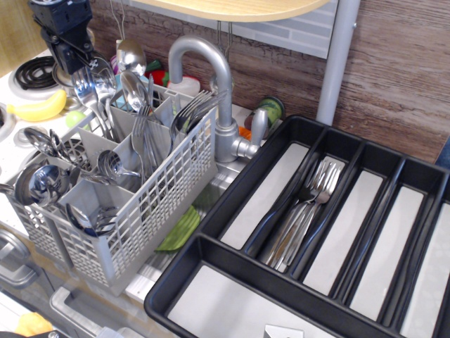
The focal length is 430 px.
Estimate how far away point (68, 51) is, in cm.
47.2
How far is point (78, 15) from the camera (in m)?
0.461
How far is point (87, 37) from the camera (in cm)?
46.0
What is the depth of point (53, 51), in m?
0.498
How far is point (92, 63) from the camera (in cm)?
47.2
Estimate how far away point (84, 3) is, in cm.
45.7
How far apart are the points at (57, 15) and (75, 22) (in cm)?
2.8
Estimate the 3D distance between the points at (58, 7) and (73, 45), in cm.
4.0
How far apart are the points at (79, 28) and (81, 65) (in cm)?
6.0
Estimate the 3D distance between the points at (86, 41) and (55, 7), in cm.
4.4
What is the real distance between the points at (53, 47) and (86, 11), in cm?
6.3
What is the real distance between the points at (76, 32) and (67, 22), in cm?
1.3
